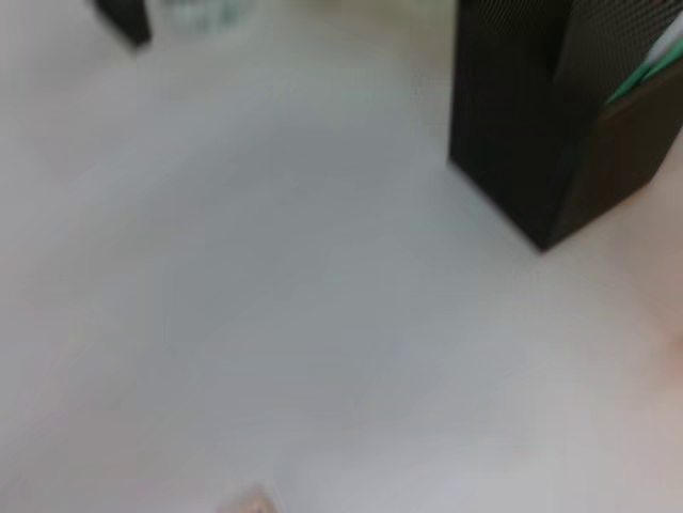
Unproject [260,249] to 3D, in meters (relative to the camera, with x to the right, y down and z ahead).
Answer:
(-0.043, -0.004, 0.318)

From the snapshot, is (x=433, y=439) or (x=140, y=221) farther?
(x=140, y=221)

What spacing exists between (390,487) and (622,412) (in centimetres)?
10.1

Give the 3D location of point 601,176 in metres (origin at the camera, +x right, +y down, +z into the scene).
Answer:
(0.102, -0.033, 0.264)

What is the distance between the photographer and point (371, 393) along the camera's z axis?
28.3cm

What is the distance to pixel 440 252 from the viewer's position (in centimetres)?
30.8

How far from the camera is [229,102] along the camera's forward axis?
360mm

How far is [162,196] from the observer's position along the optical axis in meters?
0.337

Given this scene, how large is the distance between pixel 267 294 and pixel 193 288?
3.7 centimetres

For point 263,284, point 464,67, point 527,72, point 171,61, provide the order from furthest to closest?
point 171,61
point 263,284
point 464,67
point 527,72

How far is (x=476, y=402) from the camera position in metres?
0.277

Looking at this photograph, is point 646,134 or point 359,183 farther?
point 359,183

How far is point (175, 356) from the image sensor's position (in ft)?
0.980

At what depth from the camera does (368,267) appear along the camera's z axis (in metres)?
0.308

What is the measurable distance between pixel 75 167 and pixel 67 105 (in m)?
0.045

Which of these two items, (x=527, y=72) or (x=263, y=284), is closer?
(x=527, y=72)

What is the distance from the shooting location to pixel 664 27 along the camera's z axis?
256 mm

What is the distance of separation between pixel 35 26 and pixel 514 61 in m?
0.312

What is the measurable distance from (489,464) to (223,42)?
0.273 m

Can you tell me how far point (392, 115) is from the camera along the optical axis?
0.345 m

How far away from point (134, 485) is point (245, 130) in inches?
7.27

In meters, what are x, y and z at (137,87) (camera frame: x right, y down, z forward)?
(-0.121, -0.098, 0.372)

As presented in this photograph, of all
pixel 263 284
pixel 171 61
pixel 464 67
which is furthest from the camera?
pixel 171 61
